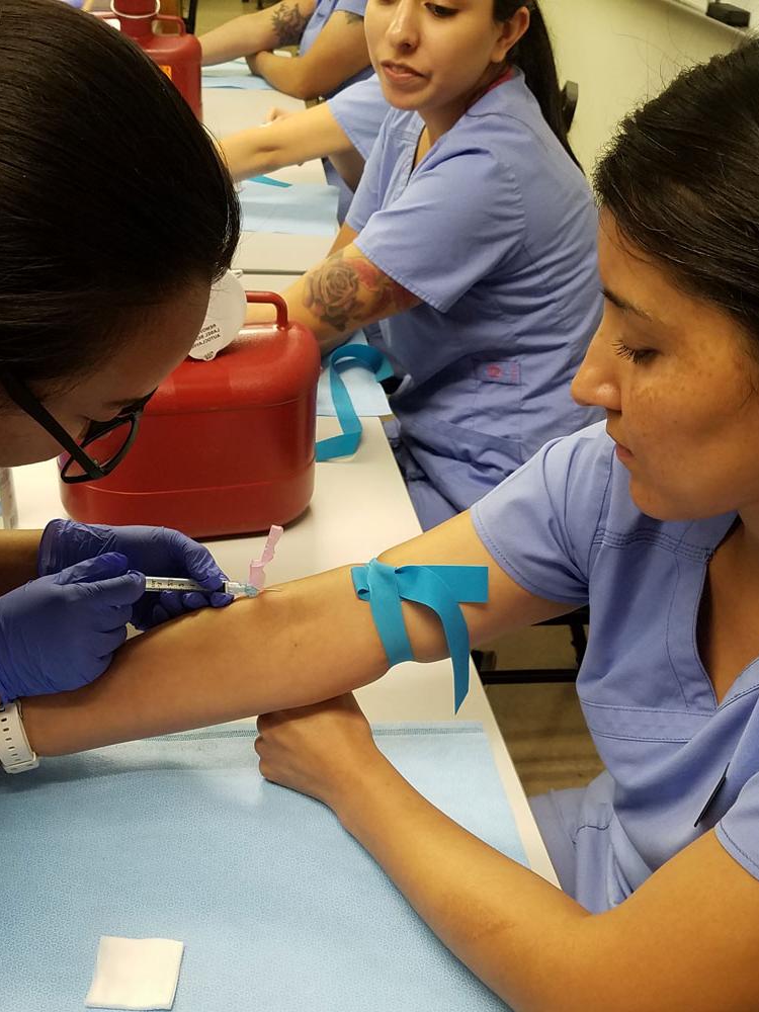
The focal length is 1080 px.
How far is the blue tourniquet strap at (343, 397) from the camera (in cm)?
164.8
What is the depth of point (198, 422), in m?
1.294
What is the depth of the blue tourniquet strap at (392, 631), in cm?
107.9
